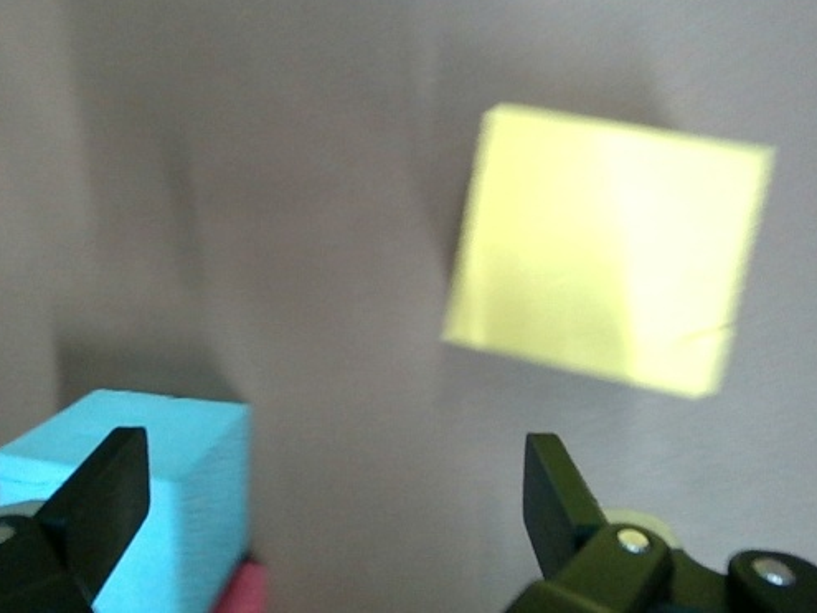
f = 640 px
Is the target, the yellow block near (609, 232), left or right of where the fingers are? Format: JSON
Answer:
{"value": "right"}
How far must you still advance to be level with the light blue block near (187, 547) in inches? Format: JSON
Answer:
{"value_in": 0.9}
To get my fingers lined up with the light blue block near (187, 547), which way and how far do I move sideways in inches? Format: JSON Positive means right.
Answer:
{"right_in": -1.8}
